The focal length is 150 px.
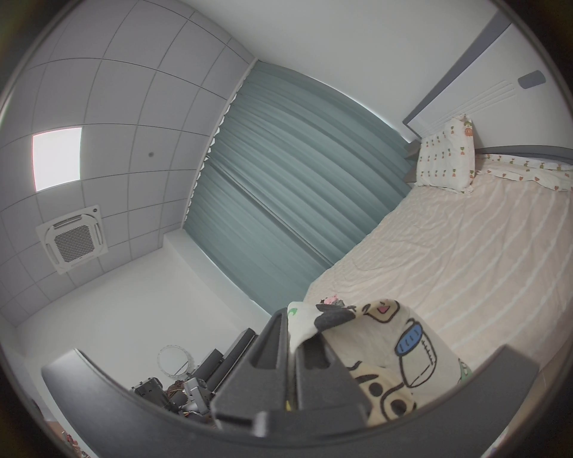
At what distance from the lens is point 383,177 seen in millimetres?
1457

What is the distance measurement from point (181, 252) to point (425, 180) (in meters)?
3.532

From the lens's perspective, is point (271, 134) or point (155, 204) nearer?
point (271, 134)

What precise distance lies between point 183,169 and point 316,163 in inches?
78.44

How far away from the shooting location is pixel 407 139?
1.173 metres

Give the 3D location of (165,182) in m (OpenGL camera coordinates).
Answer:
(-1.799, 0.704, -1.897)

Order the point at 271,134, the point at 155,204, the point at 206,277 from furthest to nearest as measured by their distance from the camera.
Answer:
the point at 206,277, the point at 155,204, the point at 271,134

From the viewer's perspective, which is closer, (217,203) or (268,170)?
(268,170)

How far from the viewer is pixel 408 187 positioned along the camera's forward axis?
4.513 ft

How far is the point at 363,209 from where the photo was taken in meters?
1.629

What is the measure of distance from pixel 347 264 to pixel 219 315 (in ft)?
8.040

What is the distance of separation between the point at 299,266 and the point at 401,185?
1.640 meters

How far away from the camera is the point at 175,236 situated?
271.5cm

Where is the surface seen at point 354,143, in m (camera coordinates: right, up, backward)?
(0.752, 0.931, -1.460)

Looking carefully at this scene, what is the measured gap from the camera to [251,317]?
8.071 feet

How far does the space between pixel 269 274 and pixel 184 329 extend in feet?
5.633

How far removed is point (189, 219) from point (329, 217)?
2.666m

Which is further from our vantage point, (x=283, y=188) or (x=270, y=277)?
(x=270, y=277)

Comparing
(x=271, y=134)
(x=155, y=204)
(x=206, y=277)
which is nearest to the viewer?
(x=271, y=134)

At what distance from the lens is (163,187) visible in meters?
1.918

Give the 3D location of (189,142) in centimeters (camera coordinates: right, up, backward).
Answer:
(-136.4, 123.3, -179.2)

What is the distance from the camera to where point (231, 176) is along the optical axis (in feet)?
7.010

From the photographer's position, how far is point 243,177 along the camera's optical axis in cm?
206.7
